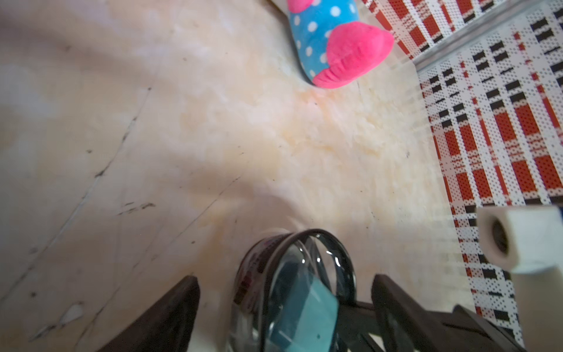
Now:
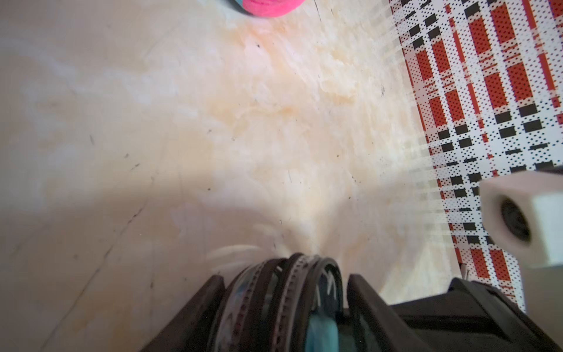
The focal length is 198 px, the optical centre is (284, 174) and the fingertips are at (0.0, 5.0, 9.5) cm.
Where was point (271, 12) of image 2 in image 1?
[329, 86]
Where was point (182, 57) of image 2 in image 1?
[273, 103]
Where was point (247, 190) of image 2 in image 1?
[294, 189]
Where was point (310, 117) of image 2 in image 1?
[343, 156]
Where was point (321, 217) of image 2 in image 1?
[342, 231]
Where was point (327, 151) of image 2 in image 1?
[353, 184]
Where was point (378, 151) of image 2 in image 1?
[399, 201]
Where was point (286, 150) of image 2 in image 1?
[323, 173]
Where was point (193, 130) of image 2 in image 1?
[271, 143]
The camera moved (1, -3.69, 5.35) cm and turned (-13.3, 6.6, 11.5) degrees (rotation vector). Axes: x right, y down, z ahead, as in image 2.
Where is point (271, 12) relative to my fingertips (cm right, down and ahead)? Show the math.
In image 1: (329, 86)
Lens distortion: small, but non-square pixels can throw off triangulation
Estimated depth ≈ 13.5 cm
Right of the camera ≈ -0.9 cm
Down from the camera ≈ -10.3 cm
From the fingertips = (right, down, depth) − fingertips = (-0.9, -10.3, 13.5) − (0.0, 5.0, 9.5) = (-0.9, -15.3, 4.0) cm
Between the fingers? no
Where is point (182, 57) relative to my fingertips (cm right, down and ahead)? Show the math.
In image 1: (273, 103)
Lens distortion: small
With the camera's turn undone = (273, 103) rotated by (13.3, -6.6, -11.5) degrees = (226, 50)
Shift in x = 226 − 182 = 44 px
Pixels from centre = 226 − 284 = -58 px
Depth = (focal length × move right − pixels from centre × move ahead) / shift = (198 × 1 − (-58) × 5.35) / 44 = (198 − (-310.3)) / 44 = 508.3 / 44 = 11.6 cm
Right of the camera ≈ -6.0 cm
Down from the camera ≈ -6.4 cm
From the fingertips = (right, down, depth) − fingertips = (-6.0, -6.4, 11.6) − (0.0, 5.0, 9.5) = (-6.0, -11.4, 2.1) cm
Between the fingers? no
